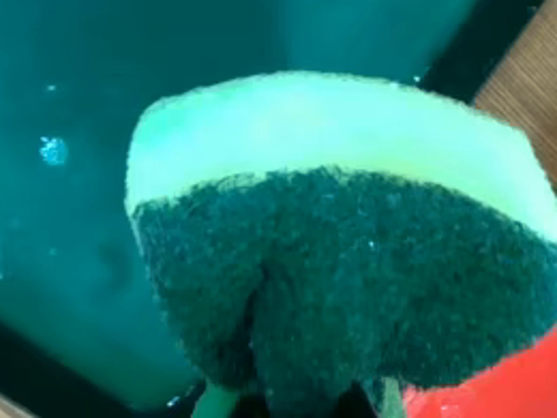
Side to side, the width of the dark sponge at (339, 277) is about 4 cm.
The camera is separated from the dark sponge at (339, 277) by 7 cm.
